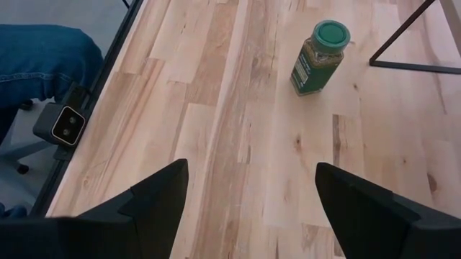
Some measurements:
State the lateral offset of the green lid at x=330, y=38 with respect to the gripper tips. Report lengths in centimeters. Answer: 11 to the right
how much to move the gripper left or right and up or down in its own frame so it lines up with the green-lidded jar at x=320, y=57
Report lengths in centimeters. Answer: 10 to the right; 4 up
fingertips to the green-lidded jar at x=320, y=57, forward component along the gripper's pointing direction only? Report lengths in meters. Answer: 0.21
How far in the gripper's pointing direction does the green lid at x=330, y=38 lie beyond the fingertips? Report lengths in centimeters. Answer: 21
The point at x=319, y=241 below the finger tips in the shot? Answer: yes
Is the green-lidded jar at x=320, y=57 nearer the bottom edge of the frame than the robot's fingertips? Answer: no
